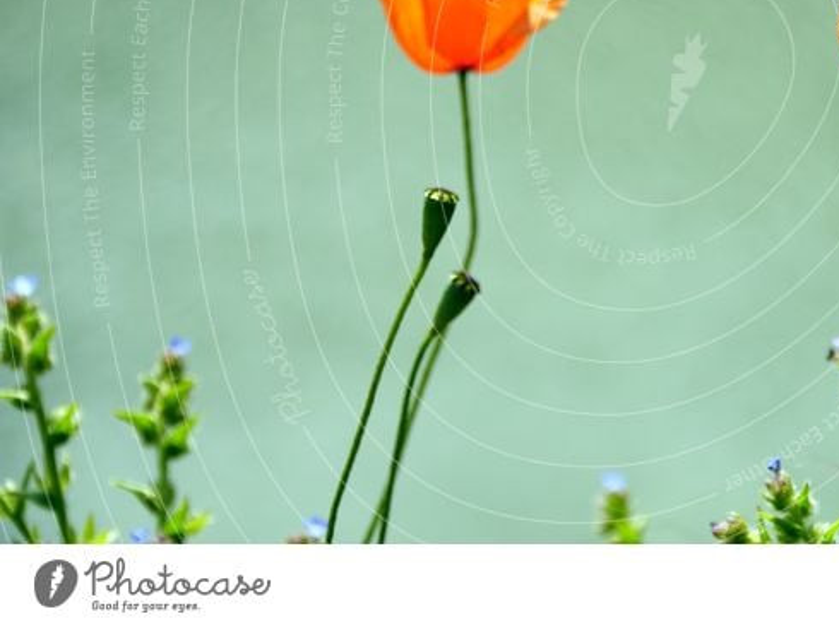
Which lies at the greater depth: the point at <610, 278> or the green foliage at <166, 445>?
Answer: It would be the point at <610, 278>.
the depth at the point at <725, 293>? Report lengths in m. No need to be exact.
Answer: Around 0.74 metres.
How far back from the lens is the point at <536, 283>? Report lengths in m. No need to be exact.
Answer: Close to 0.73 metres.
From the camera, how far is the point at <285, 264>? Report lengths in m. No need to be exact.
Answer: I'd estimate 0.74 metres.
